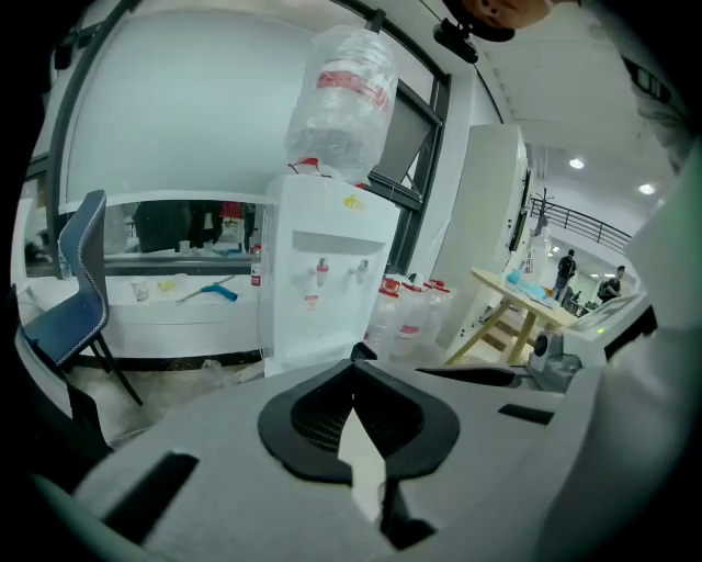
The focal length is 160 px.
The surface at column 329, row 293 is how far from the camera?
That's 16.9 in.
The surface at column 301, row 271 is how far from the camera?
That's 14.2 in.
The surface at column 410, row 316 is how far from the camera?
That's 37.8 in.
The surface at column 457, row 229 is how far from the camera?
That's 43.5 in.
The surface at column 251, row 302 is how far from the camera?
That's 25.3 in.
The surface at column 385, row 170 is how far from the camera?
That's 46.4 in.
